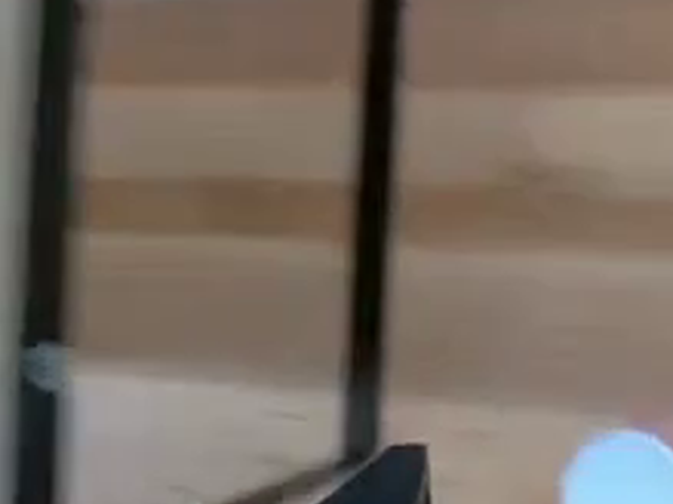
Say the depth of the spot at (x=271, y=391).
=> 304 millimetres
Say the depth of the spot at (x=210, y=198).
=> 312 millimetres
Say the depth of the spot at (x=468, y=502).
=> 279 millimetres
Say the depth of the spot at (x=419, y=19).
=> 289 millimetres
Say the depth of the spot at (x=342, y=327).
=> 295 millimetres
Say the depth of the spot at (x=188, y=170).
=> 315 millimetres
